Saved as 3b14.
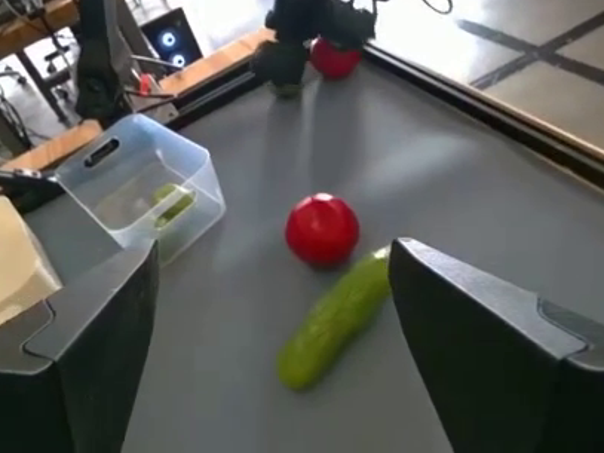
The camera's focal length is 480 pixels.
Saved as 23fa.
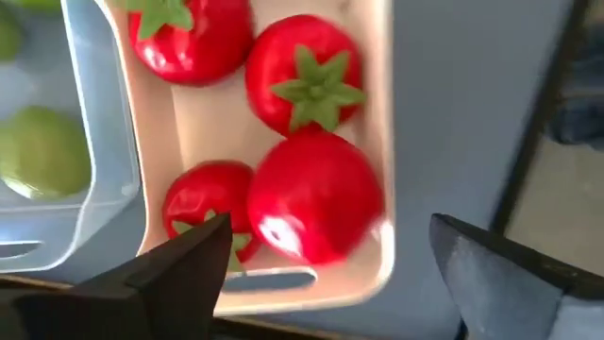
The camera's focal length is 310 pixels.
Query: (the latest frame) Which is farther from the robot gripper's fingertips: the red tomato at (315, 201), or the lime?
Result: lime
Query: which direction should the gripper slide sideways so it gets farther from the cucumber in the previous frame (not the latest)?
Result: left
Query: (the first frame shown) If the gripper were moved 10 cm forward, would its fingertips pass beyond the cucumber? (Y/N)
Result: N.
